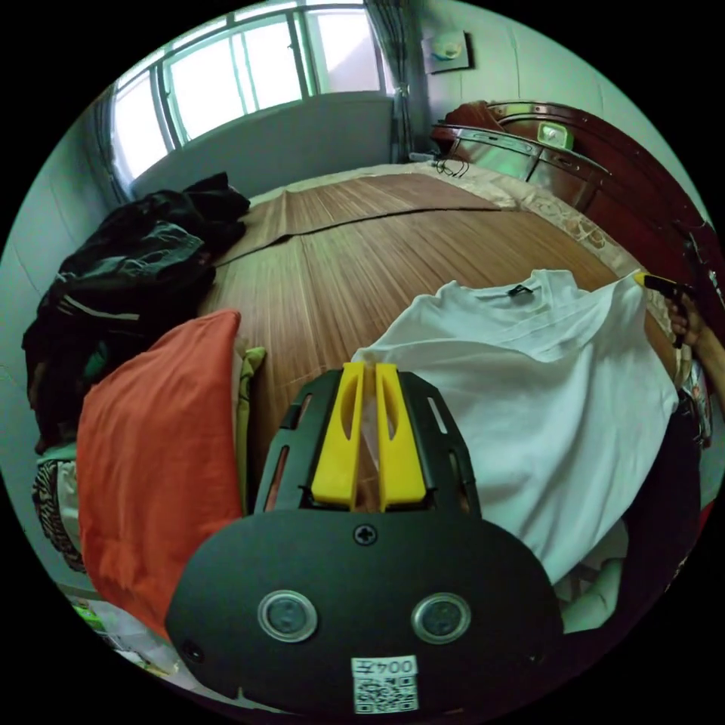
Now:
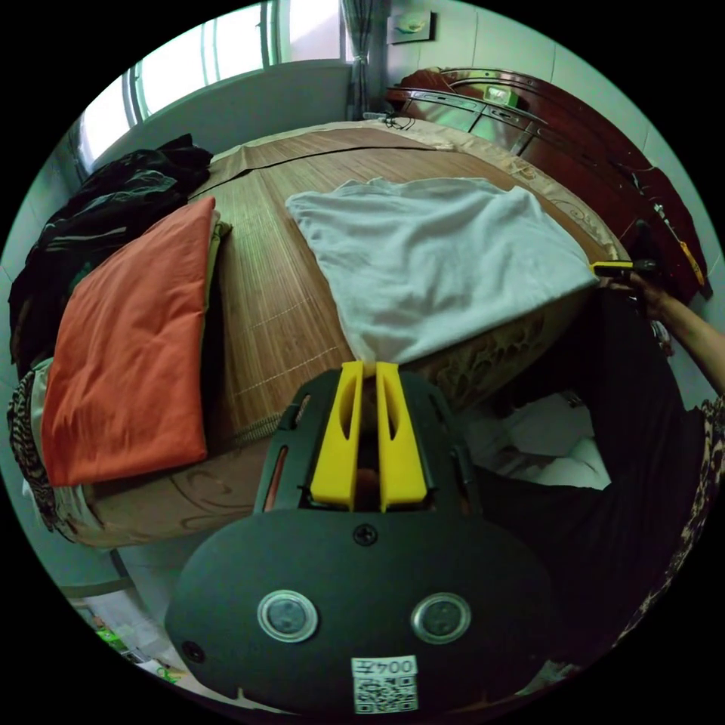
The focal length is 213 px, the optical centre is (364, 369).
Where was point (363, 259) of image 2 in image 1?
hidden
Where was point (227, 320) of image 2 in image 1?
hidden
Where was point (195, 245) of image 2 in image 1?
[216, 446]
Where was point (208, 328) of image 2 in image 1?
hidden
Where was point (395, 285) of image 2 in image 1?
hidden
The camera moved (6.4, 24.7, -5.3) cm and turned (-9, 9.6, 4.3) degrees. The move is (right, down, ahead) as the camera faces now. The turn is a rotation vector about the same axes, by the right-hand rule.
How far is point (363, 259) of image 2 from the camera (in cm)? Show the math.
Same point in image 1: hidden, so can't triangulate
Depth by eye ≈ 27.0 cm
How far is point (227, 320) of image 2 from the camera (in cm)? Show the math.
Same point in image 1: hidden, so can't triangulate
Depth by eye ≈ 25.2 cm
